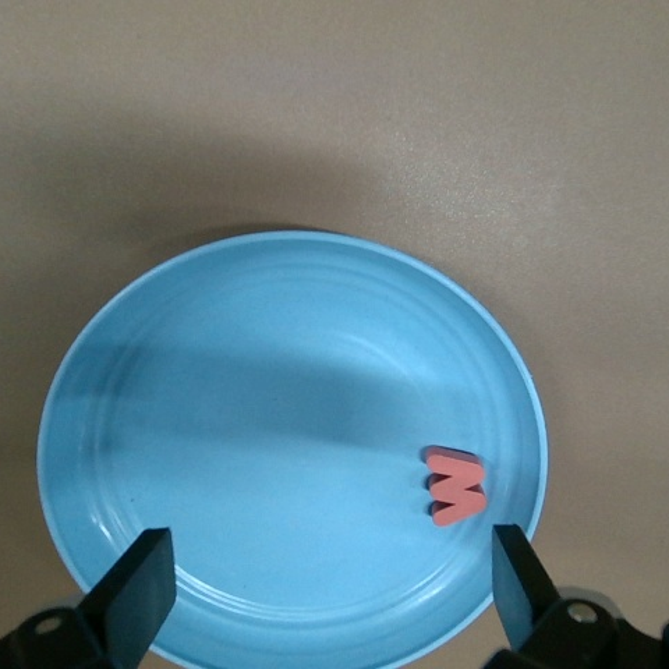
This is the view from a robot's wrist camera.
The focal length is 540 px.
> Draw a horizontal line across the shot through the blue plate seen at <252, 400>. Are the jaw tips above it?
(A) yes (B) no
(B)
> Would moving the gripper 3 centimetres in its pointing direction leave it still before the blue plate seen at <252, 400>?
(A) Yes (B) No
(A)
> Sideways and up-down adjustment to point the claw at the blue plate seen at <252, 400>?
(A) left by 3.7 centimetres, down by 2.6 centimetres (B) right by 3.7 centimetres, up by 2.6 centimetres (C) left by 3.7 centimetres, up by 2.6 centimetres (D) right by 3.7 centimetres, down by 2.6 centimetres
(C)
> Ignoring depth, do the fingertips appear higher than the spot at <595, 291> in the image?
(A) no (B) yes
(A)
